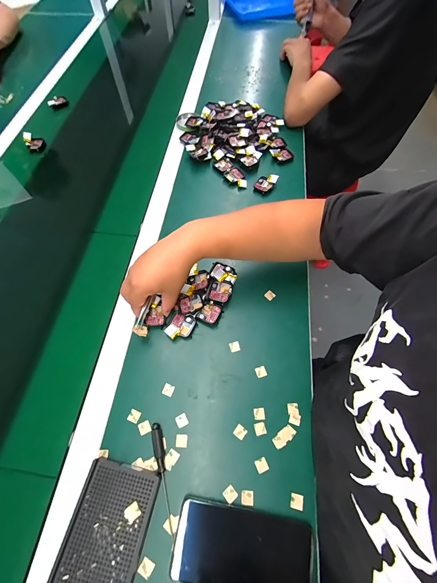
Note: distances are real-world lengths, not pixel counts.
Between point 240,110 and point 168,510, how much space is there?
0.849 meters

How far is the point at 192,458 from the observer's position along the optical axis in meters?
0.361

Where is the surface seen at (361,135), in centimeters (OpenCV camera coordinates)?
(43.2, -47.3, 79.0)

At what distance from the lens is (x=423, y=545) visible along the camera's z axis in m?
0.195

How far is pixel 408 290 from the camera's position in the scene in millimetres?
258

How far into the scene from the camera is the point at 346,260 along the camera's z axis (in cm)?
34.8

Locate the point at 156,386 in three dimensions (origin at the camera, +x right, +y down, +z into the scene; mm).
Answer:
(-95, 147, 402)

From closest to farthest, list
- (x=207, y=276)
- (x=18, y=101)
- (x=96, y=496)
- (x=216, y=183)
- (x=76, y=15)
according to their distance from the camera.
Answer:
(x=96, y=496) → (x=207, y=276) → (x=216, y=183) → (x=18, y=101) → (x=76, y=15)

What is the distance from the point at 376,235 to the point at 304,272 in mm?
181

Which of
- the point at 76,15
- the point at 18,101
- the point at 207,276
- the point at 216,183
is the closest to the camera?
the point at 207,276

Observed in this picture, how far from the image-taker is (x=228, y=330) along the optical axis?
1.439 ft

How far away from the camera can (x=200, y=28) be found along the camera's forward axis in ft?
3.224

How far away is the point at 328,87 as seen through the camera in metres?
0.595

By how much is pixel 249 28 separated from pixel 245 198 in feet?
2.945

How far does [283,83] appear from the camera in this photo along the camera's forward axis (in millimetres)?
793

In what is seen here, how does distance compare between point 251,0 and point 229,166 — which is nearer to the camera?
point 229,166

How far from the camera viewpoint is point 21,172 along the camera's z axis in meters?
0.935

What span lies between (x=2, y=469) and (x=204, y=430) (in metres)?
0.281

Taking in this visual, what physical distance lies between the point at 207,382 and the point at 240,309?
0.433 ft

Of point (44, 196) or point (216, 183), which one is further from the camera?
point (44, 196)

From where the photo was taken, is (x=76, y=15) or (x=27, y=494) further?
(x=76, y=15)

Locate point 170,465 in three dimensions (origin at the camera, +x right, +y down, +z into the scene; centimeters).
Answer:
(-6.5, 23.7, 35.6)

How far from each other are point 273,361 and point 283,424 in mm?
91
